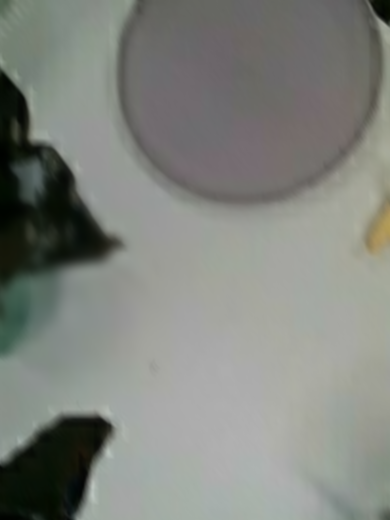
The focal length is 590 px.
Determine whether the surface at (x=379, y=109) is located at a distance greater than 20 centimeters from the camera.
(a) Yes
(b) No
(a)
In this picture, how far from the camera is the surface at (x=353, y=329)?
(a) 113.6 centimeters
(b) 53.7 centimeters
(b)
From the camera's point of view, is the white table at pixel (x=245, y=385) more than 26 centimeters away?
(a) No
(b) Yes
(b)
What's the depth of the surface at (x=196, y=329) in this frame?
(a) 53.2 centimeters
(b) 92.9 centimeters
(a)
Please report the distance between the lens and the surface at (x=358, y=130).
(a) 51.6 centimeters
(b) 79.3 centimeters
(a)
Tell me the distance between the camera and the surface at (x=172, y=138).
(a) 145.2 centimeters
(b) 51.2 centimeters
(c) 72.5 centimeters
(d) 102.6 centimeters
(b)
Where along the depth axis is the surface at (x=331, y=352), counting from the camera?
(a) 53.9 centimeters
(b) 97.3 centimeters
(a)
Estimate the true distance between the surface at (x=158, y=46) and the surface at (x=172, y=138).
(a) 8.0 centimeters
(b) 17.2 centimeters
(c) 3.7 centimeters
(a)
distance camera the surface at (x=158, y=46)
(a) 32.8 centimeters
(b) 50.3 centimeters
(b)
